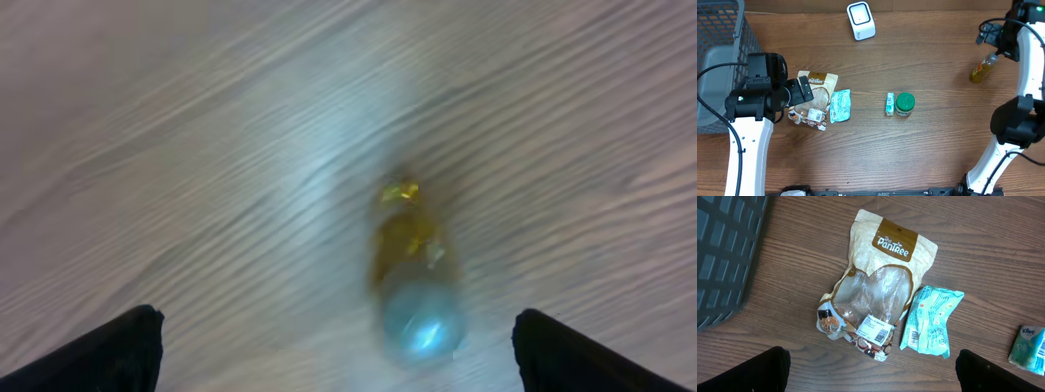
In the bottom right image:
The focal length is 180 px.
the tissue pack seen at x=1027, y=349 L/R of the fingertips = right
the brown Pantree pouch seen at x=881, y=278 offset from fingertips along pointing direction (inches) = 8
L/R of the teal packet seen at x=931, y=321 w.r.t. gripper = right
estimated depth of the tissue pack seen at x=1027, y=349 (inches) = 12
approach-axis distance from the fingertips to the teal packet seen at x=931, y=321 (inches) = 7
